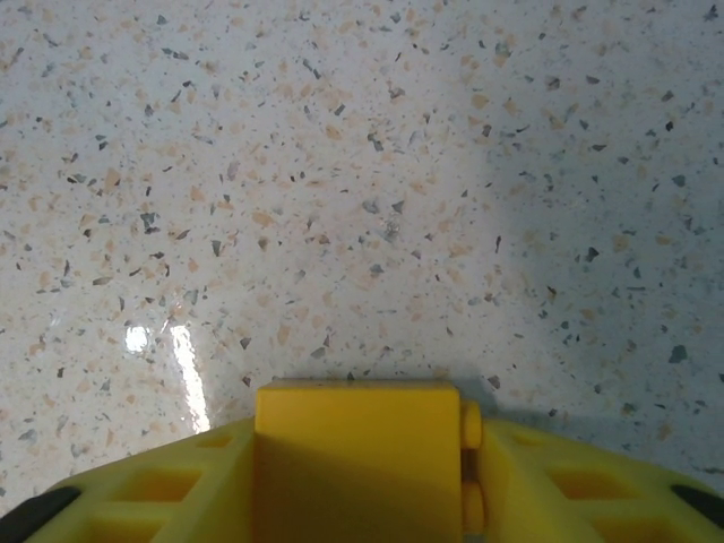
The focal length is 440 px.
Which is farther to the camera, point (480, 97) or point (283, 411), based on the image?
point (480, 97)

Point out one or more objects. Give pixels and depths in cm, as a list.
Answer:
- small yellow studded block (353,436): 8.2 cm

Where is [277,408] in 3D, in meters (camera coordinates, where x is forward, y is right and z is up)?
(0.084, -0.016, -0.025)

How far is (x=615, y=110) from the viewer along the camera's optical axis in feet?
0.34

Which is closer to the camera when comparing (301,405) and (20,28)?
(301,405)

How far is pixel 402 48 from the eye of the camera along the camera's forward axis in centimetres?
10.7

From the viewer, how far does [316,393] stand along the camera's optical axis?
8.4 centimetres

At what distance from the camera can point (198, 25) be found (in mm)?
111

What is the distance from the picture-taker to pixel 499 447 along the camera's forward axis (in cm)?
7.7

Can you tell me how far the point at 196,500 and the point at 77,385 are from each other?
0.06 m

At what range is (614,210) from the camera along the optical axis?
9.9cm

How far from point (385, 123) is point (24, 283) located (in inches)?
3.71

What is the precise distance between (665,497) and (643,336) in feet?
0.14

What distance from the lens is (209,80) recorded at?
10.9 cm

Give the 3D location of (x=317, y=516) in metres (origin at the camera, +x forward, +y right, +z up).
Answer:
(0.081, -0.008, -0.044)

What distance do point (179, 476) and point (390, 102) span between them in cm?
8.9

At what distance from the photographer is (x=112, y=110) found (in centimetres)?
10.9

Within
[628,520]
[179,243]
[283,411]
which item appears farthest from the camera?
[179,243]
